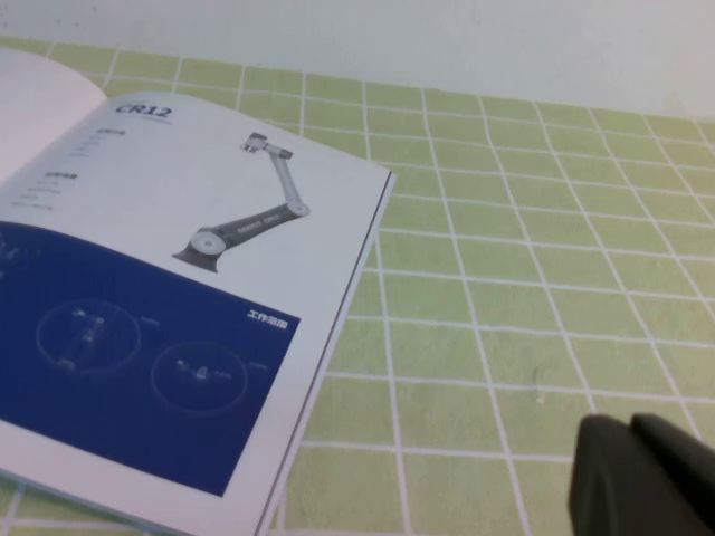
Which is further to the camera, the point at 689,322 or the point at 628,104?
the point at 628,104

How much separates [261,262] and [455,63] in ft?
0.936

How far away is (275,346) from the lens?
1.032 feet

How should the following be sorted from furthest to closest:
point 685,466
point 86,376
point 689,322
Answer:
point 689,322 → point 86,376 → point 685,466

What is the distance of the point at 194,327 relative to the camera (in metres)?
0.310

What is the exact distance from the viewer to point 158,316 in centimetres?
31.1

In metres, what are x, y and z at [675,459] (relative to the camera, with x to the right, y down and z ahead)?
(0.045, 0.025, 0.097)

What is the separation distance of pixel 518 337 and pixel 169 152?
232 millimetres

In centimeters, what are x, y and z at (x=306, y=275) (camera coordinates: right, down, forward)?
(-2.6, -0.4, 35.7)

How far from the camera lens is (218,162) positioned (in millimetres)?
414

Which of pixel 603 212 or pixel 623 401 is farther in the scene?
pixel 603 212

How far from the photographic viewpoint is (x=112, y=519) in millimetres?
252

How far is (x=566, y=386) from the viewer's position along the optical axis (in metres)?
0.340

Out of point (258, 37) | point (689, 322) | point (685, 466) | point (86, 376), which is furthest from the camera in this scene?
point (258, 37)

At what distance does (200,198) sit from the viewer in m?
0.384

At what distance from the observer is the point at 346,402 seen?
1.015ft

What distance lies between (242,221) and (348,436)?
141 mm

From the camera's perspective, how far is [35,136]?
40.2 centimetres

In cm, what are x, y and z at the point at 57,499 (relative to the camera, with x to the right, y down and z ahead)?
(-11.1, 8.1, 25.5)

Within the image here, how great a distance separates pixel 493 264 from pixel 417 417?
5.06 inches

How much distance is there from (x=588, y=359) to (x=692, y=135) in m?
0.312

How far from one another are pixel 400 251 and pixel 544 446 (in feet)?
0.456

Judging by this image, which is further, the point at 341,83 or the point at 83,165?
the point at 341,83
